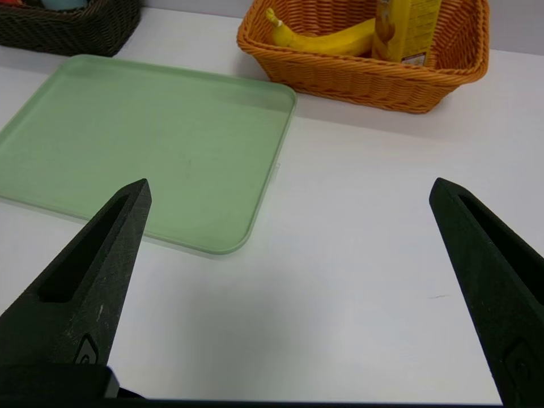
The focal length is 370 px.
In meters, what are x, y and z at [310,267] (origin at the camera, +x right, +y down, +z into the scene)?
(0.040, 0.065, 0.382)

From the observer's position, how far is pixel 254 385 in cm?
32.3

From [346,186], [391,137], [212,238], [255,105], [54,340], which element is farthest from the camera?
[255,105]

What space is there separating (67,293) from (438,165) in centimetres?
44.9

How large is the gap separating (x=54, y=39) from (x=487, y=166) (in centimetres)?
63.8

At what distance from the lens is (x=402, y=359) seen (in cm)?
33.2

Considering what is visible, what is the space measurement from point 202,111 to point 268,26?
0.518 feet

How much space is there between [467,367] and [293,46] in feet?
1.35

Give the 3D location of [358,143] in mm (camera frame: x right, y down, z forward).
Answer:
(110, -77, 471)

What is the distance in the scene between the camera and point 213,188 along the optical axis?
0.44 metres

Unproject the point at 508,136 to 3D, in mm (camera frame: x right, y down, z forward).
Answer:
(295, -84, 470)

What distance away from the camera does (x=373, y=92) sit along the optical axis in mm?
474

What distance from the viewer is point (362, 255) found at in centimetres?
38.8

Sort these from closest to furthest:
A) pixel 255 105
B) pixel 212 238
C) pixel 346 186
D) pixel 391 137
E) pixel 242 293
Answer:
pixel 242 293, pixel 212 238, pixel 346 186, pixel 391 137, pixel 255 105

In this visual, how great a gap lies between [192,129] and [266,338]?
0.940ft

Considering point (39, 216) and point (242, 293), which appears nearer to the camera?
point (242, 293)

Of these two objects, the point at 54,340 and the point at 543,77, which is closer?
the point at 54,340

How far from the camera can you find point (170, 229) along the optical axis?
408mm

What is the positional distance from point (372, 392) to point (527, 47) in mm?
537

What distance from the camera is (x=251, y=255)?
391 mm

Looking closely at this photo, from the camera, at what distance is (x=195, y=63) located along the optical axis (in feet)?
1.87

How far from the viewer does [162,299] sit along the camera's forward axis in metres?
0.37

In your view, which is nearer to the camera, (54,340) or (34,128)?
(54,340)
